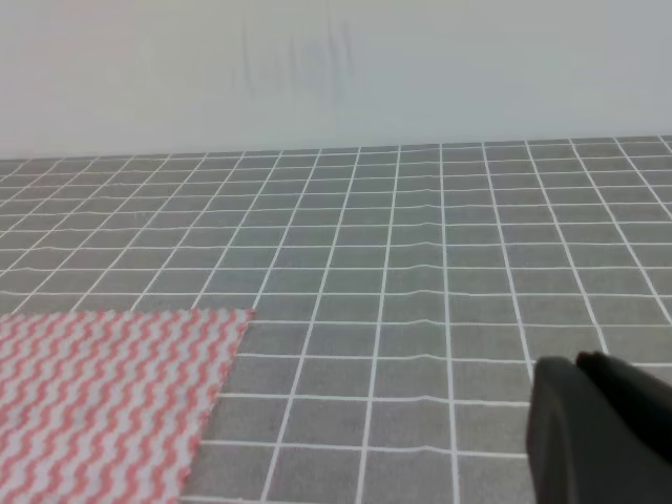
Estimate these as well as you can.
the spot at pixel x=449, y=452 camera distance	332 mm.
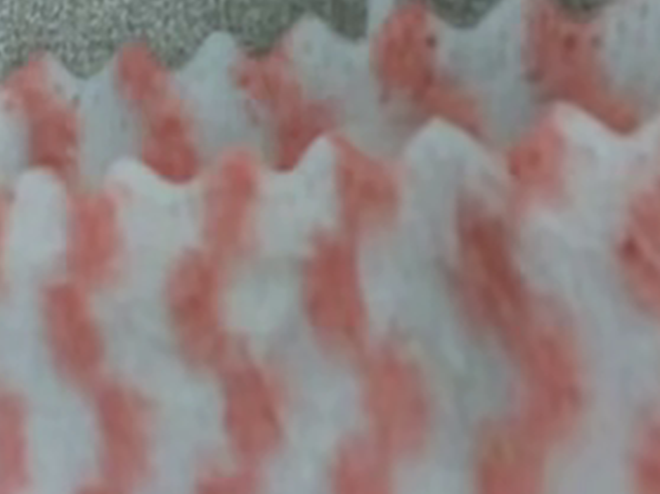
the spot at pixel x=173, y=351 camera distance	150 mm.
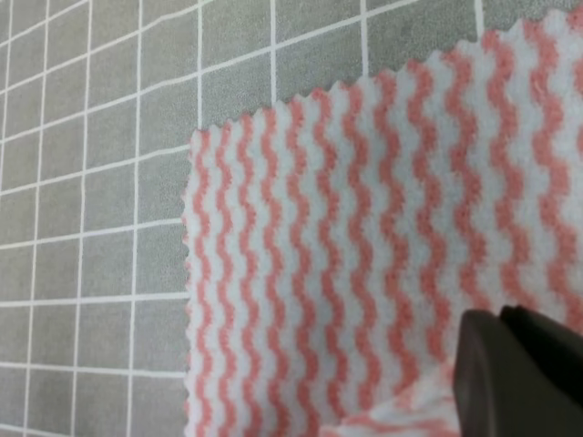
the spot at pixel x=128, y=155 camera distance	322 mm.
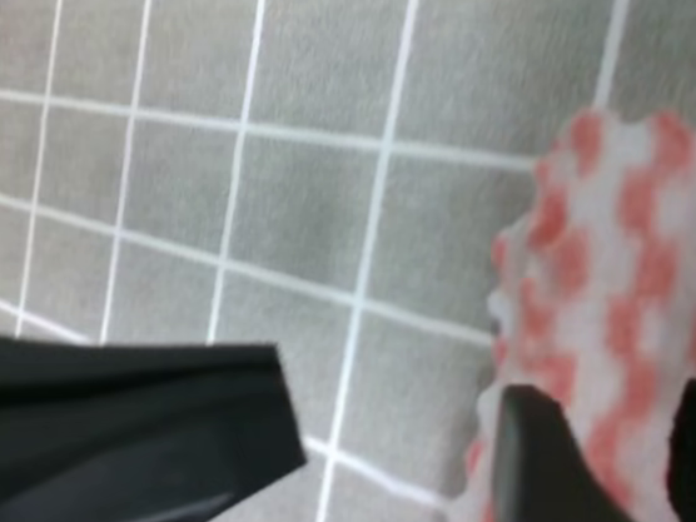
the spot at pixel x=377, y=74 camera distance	187 mm.
